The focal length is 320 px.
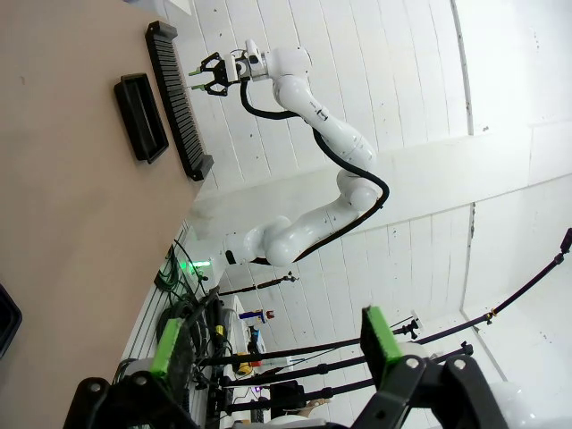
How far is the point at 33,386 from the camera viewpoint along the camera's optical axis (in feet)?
0.735

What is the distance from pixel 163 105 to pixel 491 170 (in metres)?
2.396

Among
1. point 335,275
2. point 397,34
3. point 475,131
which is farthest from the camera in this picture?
point 335,275

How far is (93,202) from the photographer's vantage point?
16.99 inches

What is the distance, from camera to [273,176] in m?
2.192

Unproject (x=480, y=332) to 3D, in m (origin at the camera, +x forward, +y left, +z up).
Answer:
(2.567, -1.895, -1.106)

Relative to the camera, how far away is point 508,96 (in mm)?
1883

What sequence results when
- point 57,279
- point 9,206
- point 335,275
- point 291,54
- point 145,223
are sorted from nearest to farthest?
point 9,206 → point 57,279 → point 145,223 → point 291,54 → point 335,275

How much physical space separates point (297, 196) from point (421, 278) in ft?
4.540

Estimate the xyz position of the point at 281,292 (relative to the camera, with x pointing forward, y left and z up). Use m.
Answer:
(2.660, 0.019, -0.625)

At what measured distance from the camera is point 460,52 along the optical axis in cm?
177.4

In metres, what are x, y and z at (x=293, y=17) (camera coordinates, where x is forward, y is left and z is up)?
(1.713, -0.058, 1.237)

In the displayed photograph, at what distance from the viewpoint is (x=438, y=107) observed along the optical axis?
1963mm

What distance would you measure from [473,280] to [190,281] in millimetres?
2714

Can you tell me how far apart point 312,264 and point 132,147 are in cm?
207.9

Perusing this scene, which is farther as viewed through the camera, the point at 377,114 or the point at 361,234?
the point at 361,234

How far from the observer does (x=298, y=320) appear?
2815mm

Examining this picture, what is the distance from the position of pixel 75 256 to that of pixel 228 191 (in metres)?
1.885

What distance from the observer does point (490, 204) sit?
2305 mm

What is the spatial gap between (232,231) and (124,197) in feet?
6.006

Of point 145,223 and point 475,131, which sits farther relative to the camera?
point 475,131

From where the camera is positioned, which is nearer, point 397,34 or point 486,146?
point 397,34

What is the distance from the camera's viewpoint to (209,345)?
110.8 cm
